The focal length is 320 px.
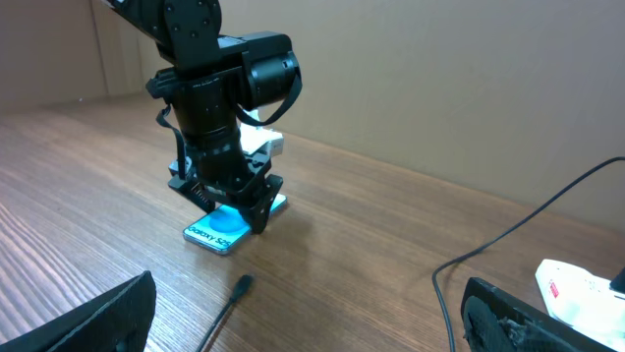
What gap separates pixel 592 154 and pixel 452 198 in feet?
0.67

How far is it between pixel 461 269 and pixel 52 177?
0.59 metres

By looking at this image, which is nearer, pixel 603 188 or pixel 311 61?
pixel 603 188

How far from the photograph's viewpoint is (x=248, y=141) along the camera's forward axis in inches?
15.32

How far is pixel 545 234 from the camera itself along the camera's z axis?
0.46 meters

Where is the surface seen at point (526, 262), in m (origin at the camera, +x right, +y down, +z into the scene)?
(0.270, 0.109, 0.402)

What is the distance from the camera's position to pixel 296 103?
28.20 inches

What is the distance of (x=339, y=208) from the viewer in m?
0.48

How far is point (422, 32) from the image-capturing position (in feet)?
1.75

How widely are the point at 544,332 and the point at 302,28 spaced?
670mm

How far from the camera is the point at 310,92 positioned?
0.69 metres

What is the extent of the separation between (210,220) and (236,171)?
100mm

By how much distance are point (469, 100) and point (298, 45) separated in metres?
0.35

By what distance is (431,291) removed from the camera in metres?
0.34

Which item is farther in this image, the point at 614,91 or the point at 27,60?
the point at 27,60

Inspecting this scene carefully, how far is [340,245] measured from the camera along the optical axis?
0.40m

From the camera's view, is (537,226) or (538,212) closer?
(537,226)

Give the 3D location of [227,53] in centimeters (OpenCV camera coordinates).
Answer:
(-7.3, -10.6, 27.4)

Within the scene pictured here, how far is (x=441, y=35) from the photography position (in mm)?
520

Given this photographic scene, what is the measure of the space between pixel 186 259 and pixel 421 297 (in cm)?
25.8

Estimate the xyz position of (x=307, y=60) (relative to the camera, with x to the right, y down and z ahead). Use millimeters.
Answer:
(-11, -241, 663)

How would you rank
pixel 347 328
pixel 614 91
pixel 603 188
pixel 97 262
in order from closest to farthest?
pixel 347 328 → pixel 97 262 → pixel 614 91 → pixel 603 188

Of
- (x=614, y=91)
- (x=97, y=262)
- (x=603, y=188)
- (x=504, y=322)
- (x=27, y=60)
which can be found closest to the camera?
(x=504, y=322)
